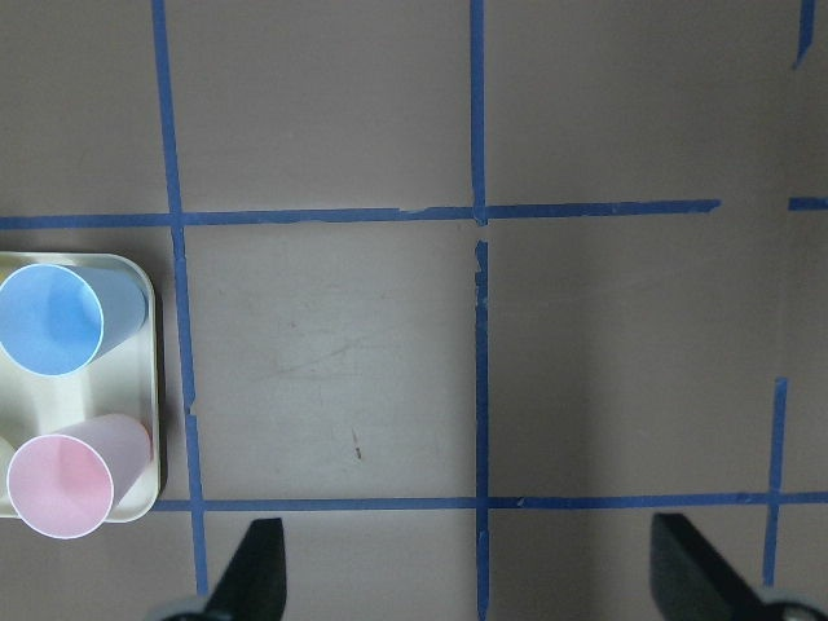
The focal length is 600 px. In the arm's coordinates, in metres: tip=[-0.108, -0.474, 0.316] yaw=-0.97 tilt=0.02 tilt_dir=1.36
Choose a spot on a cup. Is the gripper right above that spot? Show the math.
Cup: pixel (67, 478)
Where the gripper would land: (443, 344)
Gap right in the image ≈ -0.293 m
Gap up in the image ≈ -0.094 m
Image right, in the arm's axes = (cos(yaw), sin(yaw)) = (cos(-0.97), sin(-0.97)) = (0.565, -0.825)
Image up, in the arm's axes = (-sin(yaw), cos(yaw)) = (0.825, 0.565)
Move = gap right · image right + gap up · image up = -0.293 · (0.565, -0.825) + (-0.094) · (0.825, 0.565) = (-0.243, 0.189) m
Goal = tip + move = (-0.108, -0.474) + (-0.243, 0.189) = (-0.351, -0.285) m
Distance to move = √((-0.243)² + 0.189²) = 0.308 m
Lined up (within 0.02 m)? 0.308 ≥ 0.02, so no
